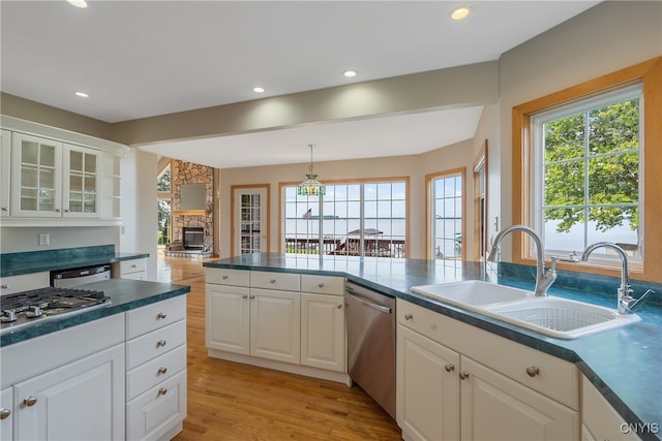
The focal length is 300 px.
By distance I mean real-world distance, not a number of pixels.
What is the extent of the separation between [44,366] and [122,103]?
3.03 metres

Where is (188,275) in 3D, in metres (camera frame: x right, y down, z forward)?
(-3.18, 1.23, 6.77)

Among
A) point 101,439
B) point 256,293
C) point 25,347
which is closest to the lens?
point 25,347

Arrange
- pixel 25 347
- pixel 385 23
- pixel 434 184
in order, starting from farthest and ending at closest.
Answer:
pixel 434 184 → pixel 385 23 → pixel 25 347

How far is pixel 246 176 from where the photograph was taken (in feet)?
23.4

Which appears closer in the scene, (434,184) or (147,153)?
(147,153)

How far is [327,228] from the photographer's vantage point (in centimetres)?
662

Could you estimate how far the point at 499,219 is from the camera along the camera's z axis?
2.31m

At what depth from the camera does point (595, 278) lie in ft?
5.32

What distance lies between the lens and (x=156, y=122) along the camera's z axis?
12.0 feet

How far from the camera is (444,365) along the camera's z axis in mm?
1396

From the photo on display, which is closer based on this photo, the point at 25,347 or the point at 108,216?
the point at 25,347

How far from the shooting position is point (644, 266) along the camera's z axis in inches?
57.3

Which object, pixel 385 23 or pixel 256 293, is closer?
pixel 385 23

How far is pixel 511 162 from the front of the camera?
85.4 inches

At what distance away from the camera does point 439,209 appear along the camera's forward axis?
17.8 feet

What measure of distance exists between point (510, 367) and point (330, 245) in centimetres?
557

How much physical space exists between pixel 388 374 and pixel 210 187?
9801mm

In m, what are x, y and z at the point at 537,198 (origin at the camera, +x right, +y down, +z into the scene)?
(1.42, -0.15, 2.08)

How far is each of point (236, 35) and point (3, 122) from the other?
227cm

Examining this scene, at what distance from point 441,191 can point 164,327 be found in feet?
15.7

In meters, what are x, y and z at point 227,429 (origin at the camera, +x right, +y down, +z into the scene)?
(-0.63, 1.26, 1.83)

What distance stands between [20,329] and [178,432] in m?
1.14
